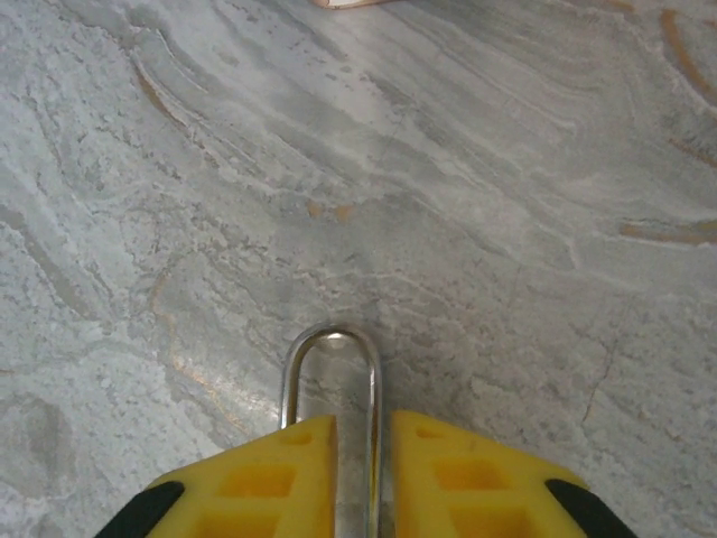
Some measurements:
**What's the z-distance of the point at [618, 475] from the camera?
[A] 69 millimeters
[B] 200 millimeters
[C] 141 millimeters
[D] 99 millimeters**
[D] 99 millimeters

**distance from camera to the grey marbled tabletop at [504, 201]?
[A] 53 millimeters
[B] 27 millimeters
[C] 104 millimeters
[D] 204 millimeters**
[C] 104 millimeters

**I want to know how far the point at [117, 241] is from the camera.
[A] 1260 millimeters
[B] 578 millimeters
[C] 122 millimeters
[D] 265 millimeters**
[C] 122 millimeters

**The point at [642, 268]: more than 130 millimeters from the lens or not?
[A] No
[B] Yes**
[A] No

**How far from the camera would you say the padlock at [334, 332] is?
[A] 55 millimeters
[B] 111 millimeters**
[B] 111 millimeters

